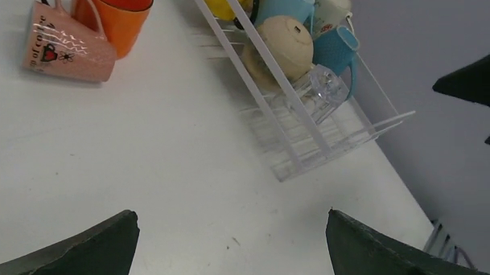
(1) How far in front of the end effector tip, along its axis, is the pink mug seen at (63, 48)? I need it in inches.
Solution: 9.1
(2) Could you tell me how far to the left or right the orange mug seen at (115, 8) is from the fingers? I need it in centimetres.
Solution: left: 13.5
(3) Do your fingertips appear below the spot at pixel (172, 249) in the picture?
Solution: Nope.
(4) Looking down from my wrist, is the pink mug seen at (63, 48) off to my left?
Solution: Yep.
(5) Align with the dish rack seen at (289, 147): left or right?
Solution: right
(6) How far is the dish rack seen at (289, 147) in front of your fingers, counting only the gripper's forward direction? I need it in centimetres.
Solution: 25.0
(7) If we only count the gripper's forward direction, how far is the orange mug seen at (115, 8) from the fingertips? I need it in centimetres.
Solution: 28.7
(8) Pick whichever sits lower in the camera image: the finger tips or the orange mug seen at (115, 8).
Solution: The finger tips.
